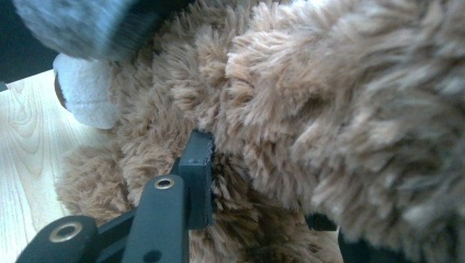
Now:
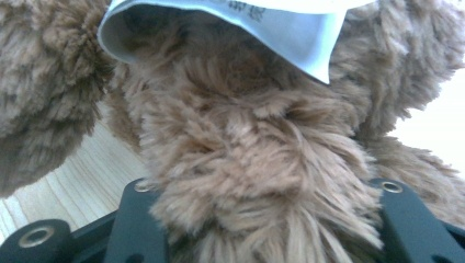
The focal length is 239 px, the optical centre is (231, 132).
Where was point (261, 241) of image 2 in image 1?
out of view
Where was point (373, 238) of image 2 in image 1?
out of view
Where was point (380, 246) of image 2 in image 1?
out of view
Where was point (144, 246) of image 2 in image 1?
on the gripper
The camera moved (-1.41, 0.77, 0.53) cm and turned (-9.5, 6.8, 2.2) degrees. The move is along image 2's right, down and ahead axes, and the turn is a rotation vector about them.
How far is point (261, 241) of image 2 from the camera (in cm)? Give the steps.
In image 1: out of view, so can't triangulate
Depth ≈ 5.9 cm
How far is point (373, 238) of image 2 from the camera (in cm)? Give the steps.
In image 1: out of view, so can't triangulate
Depth ≈ 6.0 cm
